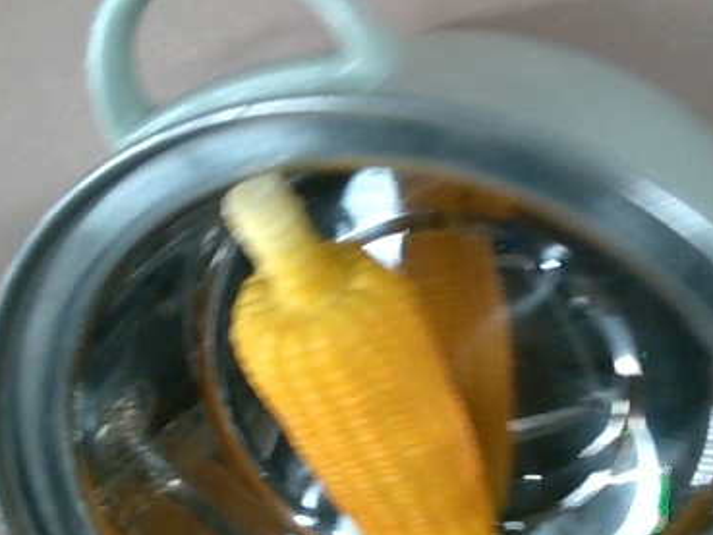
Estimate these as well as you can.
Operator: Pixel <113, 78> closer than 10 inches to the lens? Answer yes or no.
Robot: yes
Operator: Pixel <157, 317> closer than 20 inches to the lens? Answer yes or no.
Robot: yes
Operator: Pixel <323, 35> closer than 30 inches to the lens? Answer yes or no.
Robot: yes
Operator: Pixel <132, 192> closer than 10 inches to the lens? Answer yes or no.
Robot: yes
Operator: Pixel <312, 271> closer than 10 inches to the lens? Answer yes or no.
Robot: yes
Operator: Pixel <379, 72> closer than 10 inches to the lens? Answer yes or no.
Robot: yes
